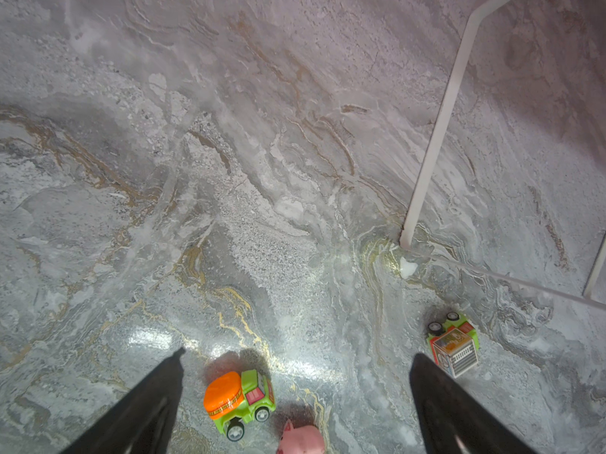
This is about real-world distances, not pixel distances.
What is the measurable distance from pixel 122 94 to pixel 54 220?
0.300 ft

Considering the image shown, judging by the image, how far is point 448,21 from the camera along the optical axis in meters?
0.225

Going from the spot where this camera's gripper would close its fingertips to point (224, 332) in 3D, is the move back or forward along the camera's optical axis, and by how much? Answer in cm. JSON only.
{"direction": "forward", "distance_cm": 11.4}

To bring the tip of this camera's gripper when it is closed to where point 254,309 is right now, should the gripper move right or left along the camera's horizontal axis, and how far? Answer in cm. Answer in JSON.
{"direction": "left", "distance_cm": 3.9}

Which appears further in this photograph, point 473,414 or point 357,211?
point 357,211

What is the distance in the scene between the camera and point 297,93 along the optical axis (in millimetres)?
199

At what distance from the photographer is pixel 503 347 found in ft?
1.003

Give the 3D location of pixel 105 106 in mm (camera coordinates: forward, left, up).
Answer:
(165, 132, 76)

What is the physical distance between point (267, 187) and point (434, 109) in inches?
6.58

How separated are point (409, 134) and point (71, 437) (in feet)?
1.167

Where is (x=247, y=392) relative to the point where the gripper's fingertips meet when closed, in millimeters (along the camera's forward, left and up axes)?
(102, 41, -71)

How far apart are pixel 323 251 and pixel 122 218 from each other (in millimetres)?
156

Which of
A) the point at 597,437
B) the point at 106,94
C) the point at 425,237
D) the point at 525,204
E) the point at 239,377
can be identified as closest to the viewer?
the point at 106,94

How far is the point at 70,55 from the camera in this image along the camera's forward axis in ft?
0.513

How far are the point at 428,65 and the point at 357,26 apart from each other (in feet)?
0.239

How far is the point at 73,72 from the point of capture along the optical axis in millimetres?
158

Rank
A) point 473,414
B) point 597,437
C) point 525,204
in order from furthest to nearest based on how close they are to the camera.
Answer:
1. point 597,437
2. point 525,204
3. point 473,414

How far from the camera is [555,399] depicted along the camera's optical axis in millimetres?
346

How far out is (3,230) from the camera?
160 millimetres

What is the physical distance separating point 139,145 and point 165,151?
17 mm

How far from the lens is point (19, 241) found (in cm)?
16.3

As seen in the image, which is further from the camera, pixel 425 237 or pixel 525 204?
pixel 525 204

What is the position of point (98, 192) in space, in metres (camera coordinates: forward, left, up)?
(0.171, 0.141, 0.023)

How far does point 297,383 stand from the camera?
237mm

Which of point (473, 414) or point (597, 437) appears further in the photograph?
point (597, 437)

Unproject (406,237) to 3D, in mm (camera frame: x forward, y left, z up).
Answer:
(244, -97, -10)

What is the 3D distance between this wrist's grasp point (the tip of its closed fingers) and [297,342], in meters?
0.143
